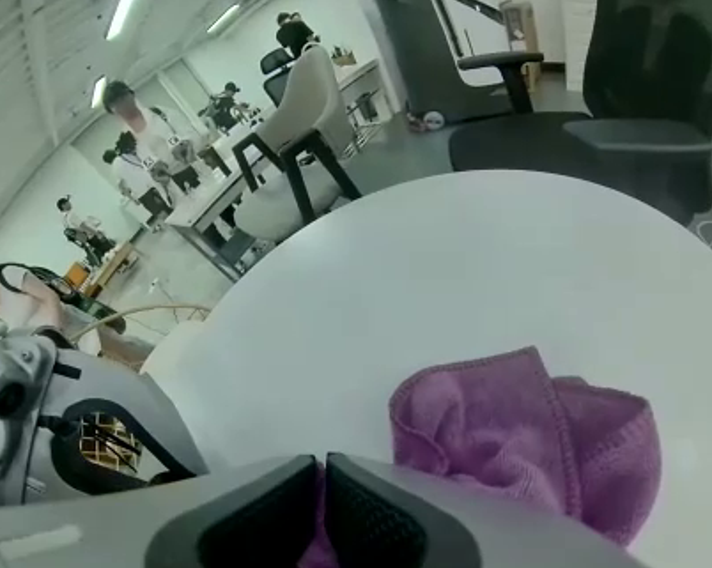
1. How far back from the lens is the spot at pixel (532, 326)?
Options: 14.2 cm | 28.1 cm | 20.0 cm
14.2 cm
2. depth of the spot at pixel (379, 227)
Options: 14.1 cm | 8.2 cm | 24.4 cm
24.4 cm
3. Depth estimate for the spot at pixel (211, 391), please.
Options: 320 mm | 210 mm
210 mm
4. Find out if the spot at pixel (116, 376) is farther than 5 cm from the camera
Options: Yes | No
Yes
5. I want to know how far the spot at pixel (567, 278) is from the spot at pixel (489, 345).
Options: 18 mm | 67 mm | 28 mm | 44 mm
67 mm
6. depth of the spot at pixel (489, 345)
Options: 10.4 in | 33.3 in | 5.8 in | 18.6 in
5.8 in
